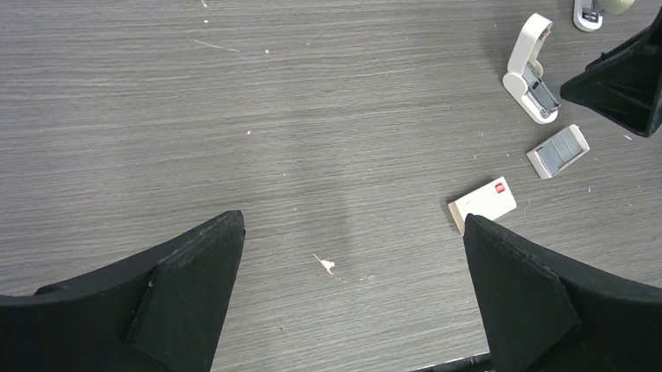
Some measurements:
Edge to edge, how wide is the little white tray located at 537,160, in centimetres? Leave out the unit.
3.4
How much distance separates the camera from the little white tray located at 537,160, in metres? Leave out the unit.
0.351
